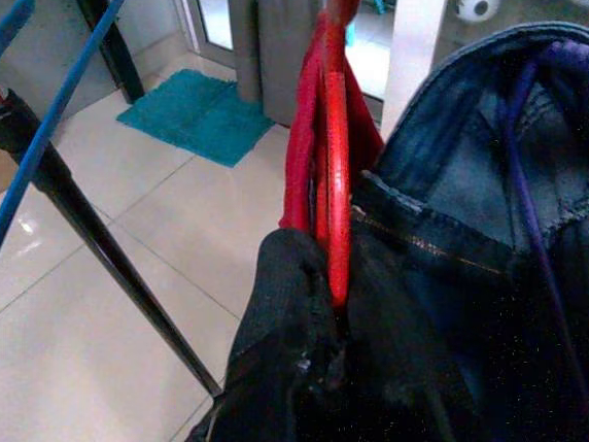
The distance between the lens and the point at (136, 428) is 75.8 centimeters.
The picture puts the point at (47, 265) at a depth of 94.2 centimeters.
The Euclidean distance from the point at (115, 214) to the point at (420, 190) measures 100.1 centimeters.
